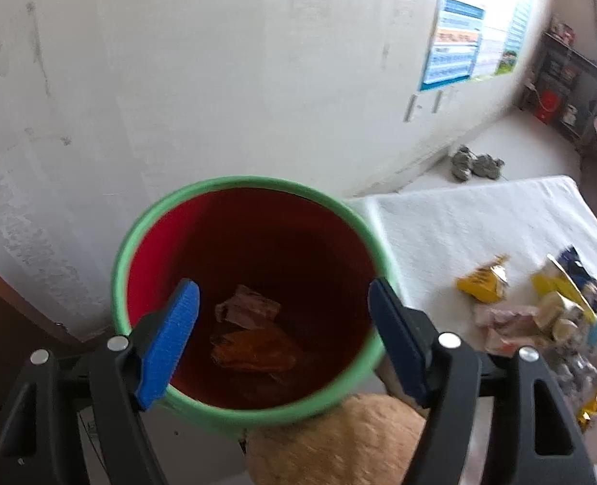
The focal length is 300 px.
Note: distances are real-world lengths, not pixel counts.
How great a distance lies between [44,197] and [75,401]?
0.379 meters

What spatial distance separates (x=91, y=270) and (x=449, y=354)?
54.1 centimetres

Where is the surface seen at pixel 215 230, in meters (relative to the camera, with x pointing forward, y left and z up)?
(0.348, 0.100, 0.013)

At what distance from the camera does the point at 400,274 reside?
28.2 cm

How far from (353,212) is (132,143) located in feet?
0.977

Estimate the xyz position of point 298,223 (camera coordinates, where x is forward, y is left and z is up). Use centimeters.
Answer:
(34.0, 0.1, 2.2)

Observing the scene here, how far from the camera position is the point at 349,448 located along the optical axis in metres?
0.148

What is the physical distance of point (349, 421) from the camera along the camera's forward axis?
0.167m

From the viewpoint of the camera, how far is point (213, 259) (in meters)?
0.382

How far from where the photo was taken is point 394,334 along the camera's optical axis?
8.9 centimetres

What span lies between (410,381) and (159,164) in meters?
0.420

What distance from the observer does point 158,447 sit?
484mm

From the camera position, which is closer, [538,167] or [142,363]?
[142,363]

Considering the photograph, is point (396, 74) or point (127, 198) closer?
point (127, 198)

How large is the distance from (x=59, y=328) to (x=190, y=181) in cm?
33.9

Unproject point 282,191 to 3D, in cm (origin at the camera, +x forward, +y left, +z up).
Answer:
(31.4, 1.7, 5.5)

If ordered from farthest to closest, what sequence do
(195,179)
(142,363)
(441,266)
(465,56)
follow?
1. (465,56)
2. (195,179)
3. (441,266)
4. (142,363)

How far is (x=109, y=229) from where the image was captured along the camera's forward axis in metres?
0.404

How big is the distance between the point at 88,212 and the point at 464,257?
50.3 centimetres

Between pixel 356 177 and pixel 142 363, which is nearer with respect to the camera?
pixel 142 363

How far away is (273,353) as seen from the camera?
0.404 m

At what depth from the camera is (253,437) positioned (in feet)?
0.623

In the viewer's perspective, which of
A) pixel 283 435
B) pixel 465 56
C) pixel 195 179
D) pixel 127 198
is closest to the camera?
pixel 283 435
